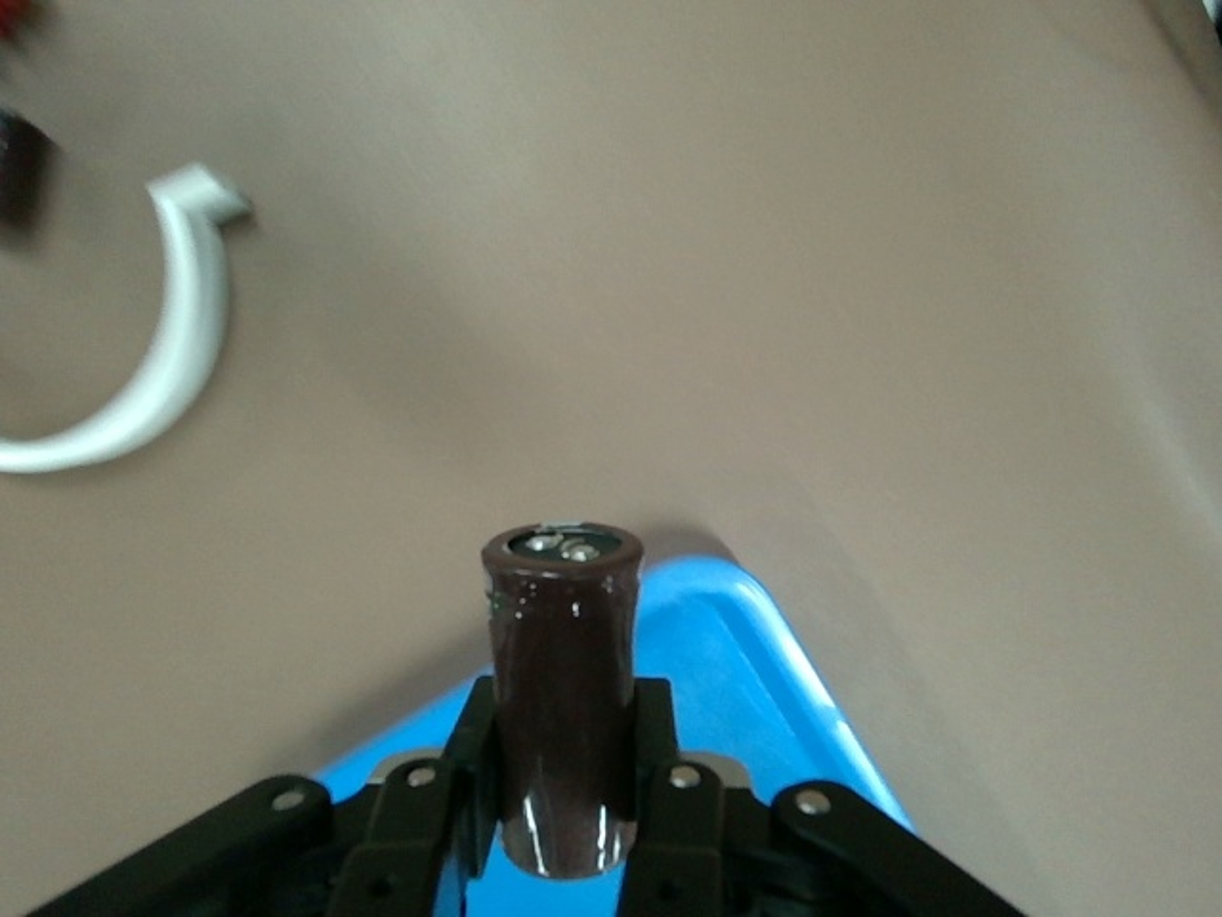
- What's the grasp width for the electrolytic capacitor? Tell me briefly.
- 26 mm wide.
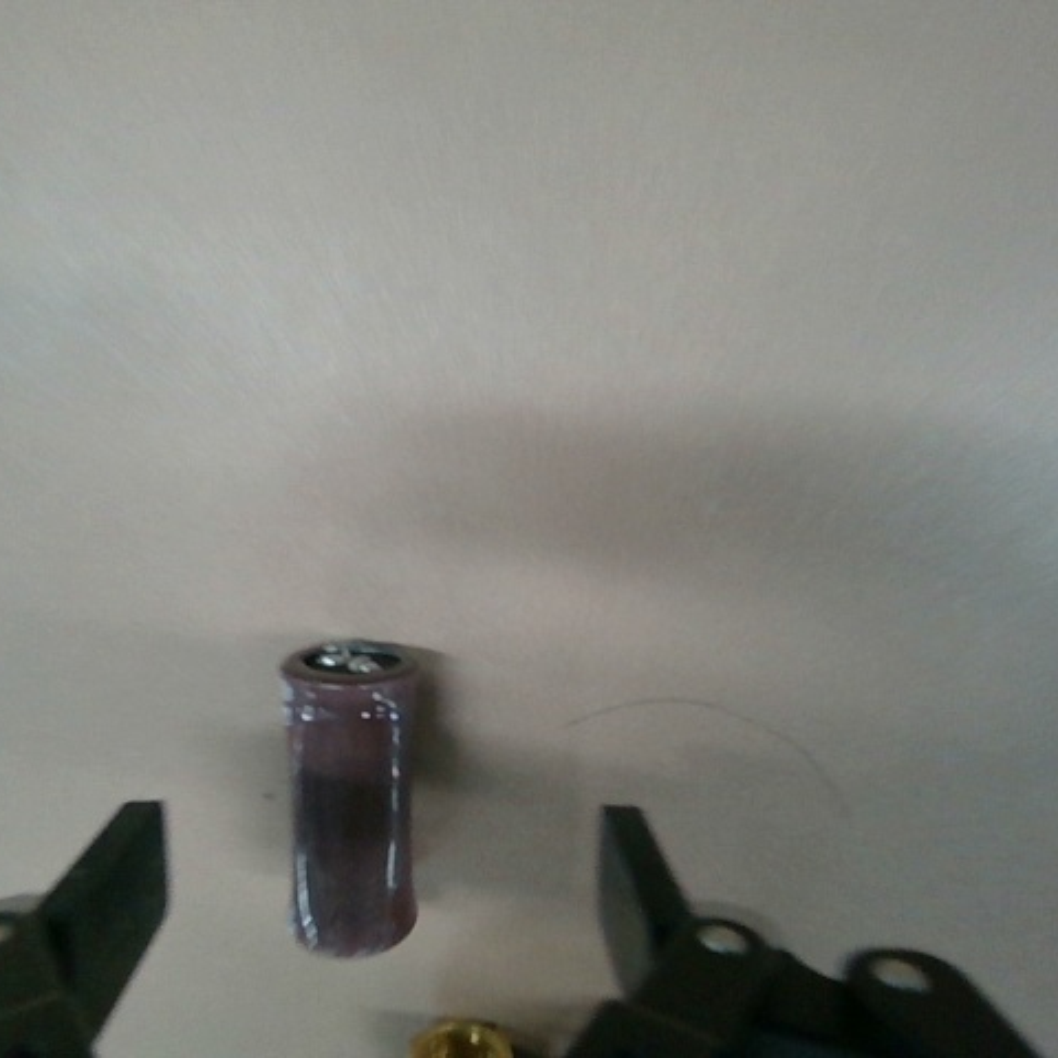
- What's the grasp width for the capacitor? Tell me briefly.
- 26 mm wide.
